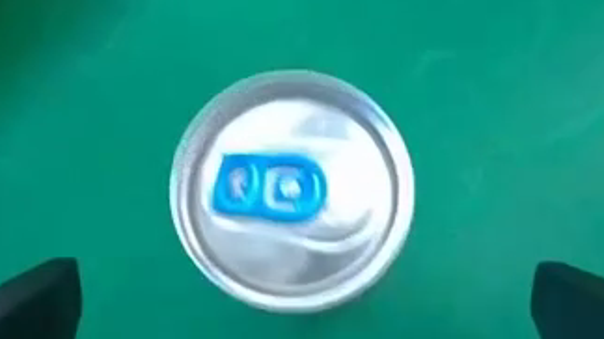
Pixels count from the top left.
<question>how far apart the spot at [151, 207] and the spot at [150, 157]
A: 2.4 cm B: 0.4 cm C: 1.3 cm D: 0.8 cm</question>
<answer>A: 2.4 cm</answer>
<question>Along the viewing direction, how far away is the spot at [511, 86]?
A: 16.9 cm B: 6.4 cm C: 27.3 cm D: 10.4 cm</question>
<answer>C: 27.3 cm</answer>
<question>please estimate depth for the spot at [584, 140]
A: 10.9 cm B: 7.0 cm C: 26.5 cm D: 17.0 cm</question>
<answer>C: 26.5 cm</answer>
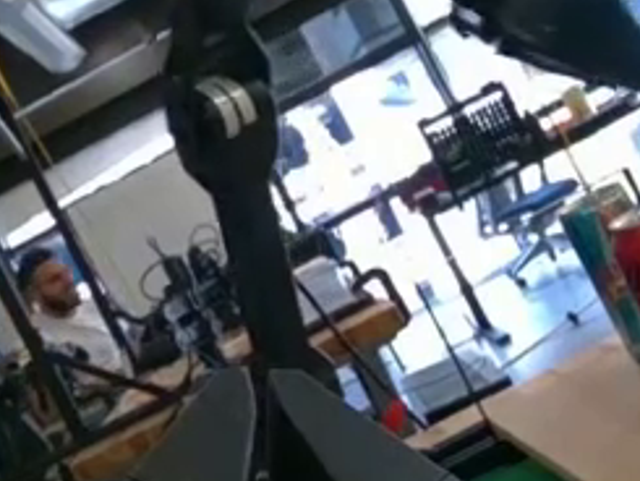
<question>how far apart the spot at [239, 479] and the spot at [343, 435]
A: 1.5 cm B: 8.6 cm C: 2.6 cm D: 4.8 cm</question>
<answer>A: 1.5 cm</answer>
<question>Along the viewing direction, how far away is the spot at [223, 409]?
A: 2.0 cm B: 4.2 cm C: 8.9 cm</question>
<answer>C: 8.9 cm</answer>
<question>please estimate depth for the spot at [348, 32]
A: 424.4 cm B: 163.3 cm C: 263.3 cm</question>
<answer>A: 424.4 cm</answer>
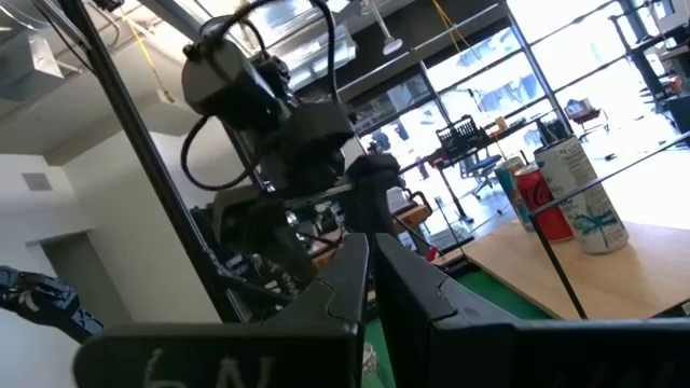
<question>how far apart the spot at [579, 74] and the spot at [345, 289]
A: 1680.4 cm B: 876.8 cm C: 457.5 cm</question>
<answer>C: 457.5 cm</answer>
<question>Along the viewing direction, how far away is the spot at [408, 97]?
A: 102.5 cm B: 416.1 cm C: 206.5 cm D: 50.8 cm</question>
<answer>B: 416.1 cm</answer>
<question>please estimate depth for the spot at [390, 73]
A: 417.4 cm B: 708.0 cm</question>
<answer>A: 417.4 cm</answer>
